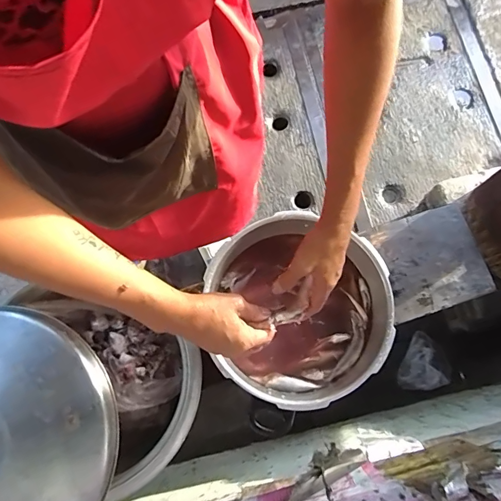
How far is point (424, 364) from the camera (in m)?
1.146
